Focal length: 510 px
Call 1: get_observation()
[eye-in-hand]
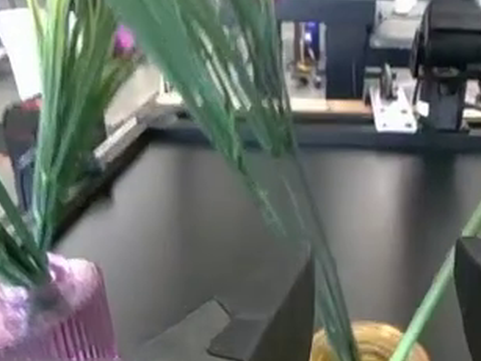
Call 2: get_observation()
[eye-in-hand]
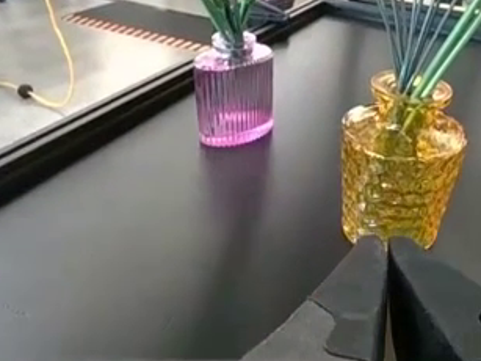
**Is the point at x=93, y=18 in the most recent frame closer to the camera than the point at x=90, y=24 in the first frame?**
No

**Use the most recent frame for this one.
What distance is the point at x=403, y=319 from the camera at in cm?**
8.4 cm

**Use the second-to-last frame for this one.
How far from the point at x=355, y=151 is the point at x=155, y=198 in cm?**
23.3 cm

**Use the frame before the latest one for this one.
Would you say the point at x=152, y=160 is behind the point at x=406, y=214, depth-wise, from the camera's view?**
Yes

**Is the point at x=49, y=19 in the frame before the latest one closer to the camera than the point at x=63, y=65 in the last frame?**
Yes

